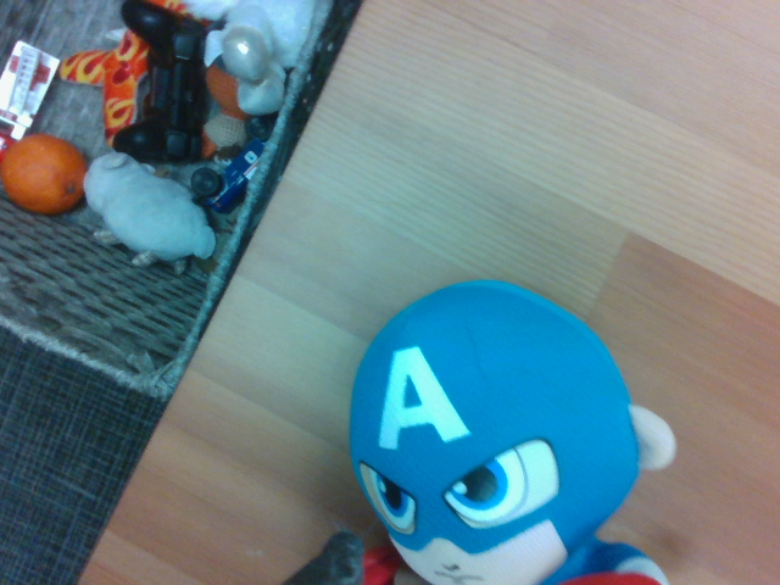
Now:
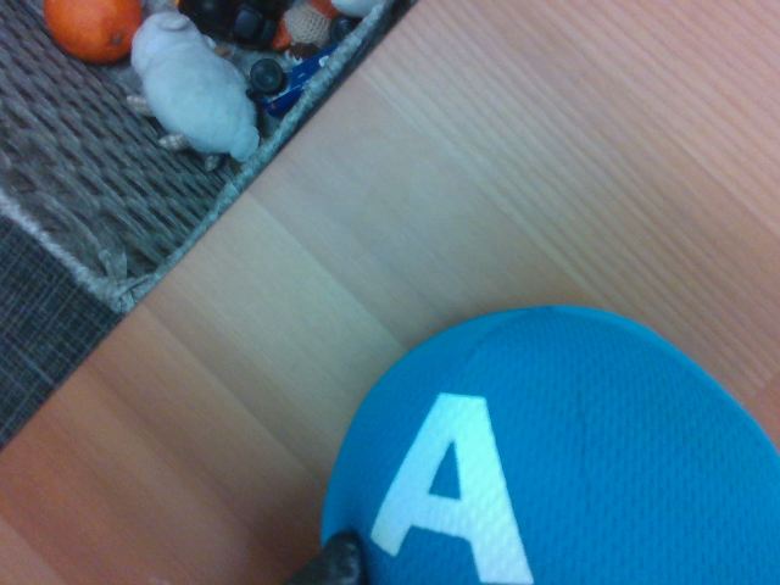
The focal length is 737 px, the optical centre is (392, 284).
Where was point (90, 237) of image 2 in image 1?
[115, 349]
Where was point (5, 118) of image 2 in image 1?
[17, 279]
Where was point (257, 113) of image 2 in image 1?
[207, 215]
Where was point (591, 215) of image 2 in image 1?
[458, 222]
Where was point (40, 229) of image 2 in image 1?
[79, 353]
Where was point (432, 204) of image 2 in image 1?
[357, 246]
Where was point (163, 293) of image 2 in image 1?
[201, 357]
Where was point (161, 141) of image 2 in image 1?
[134, 262]
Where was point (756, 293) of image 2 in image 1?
[572, 240]
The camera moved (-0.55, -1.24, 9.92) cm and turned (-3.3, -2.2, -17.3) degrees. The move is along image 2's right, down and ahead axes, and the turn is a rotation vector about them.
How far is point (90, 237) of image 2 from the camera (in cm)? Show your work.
Match in image 1: (115, 349)
Lens distortion: small
Without the rotation = (115, 349) rotated by (3.3, 2.2, 17.3) degrees = (146, 227)
Shift in x = 146 − 90 = 56 px
Pixels from centre = 146 − 392 = -246 px
Depth = (focal length × move right − pixels from centre × move ahead) / shift = (737 × (-0.55) − (-246) × 9.92) / 56 = (-405.35 − (-2440.32)) / 56 = 2034.97 / 56 = 36.3 cm
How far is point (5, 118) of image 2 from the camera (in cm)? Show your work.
Match in image 1: (17, 279)
Lens distortion: small
Without the rotation = (17, 279) rotated by (3.3, 2.2, 17.3) degrees = (74, 132)
Shift in x = 74 − 5 = 69 px
Pixels from centre = 74 − 392 = -318 px
Depth = (focal length × move right − pixels from centre × move ahead) / shift = (737 × (-0.55) − (-318) × 9.92) / 69 = (-405.35 − (-3154.56)) / 69 = 2749.21 / 69 = 39.8 cm
